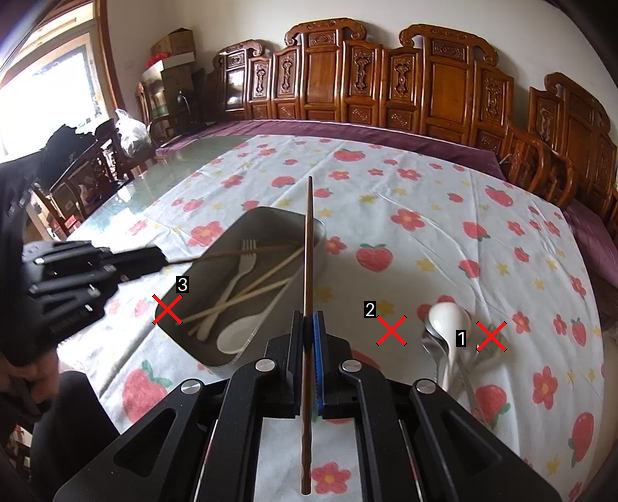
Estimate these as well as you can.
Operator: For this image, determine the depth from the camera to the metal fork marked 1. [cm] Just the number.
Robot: 19.6
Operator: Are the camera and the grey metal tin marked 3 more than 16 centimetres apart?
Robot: Yes
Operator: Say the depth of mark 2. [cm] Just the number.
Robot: 23.6
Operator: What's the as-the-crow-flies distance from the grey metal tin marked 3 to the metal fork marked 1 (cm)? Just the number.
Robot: 36.4
